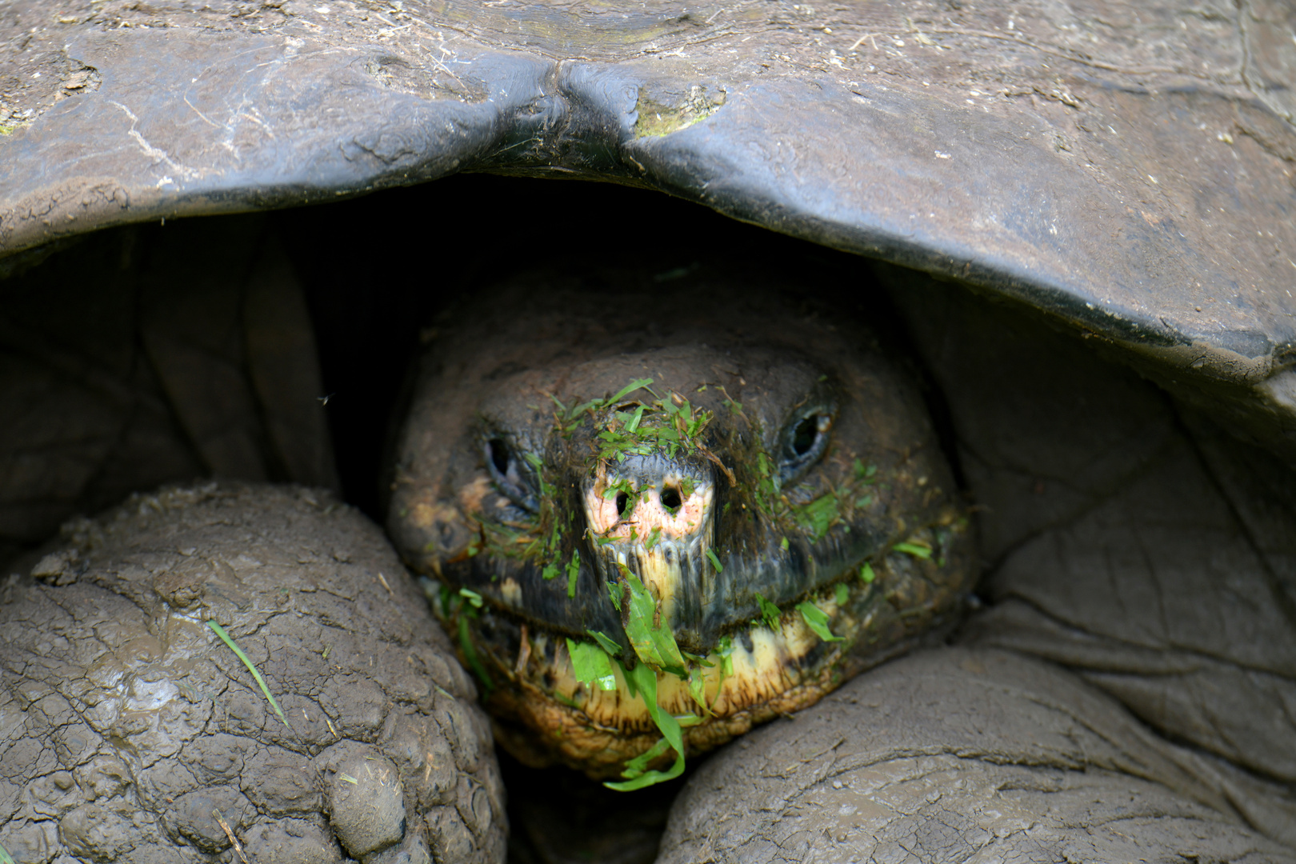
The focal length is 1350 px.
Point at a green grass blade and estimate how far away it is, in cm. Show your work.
Location: (249, 667)
Edges: (213, 621), (288, 727)
Size in the image = √((288 - 213)² + (727 - 621)²) = 130 px
True size ≈ 2.7 cm
Depth = focal length · true size / size in the image = 1350 · 2.7 / 130 = 28.0 cm
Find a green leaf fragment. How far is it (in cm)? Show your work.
Location: (668, 734)
Edges: (631, 574), (652, 784)
Size in the image = √((652 - 631)² + (784 - 574)²) = 211 px
True size ≈ 4.8 cm
Depth = focal length · true size / size in the image = 1350 · 4.8 / 211 = 30.7 cm
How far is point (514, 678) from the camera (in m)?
0.332
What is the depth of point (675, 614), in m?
0.288
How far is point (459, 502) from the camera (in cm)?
34.6
